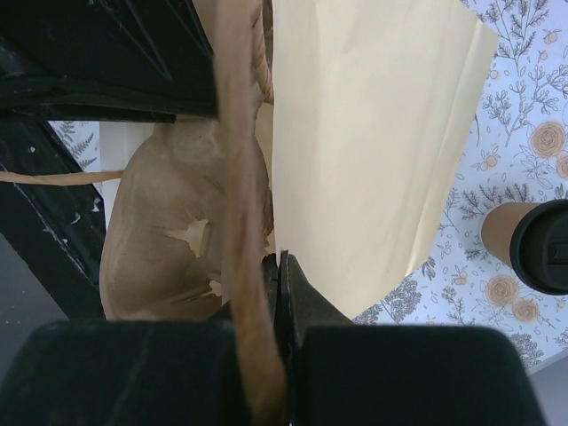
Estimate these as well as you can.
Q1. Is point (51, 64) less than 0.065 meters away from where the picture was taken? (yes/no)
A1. no

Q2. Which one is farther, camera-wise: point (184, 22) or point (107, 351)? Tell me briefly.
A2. Of point (184, 22) and point (107, 351), the camera is farther from point (184, 22).

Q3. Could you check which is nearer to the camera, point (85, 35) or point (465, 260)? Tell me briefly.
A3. Of point (85, 35) and point (465, 260), the one in front from the camera's view is point (85, 35).

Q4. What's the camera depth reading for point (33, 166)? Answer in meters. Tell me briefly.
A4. The distance between the lens and point (33, 166) is 0.406 meters.

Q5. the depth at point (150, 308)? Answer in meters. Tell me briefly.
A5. The estimated depth of point (150, 308) from the camera is 0.188 meters.

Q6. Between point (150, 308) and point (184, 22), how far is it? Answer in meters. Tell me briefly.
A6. Measured point to point, point (184, 22) and point (150, 308) are 0.140 meters apart.

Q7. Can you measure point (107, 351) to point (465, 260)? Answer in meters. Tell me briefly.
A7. The segment joining point (107, 351) and point (465, 260) has a length of 0.449 meters.

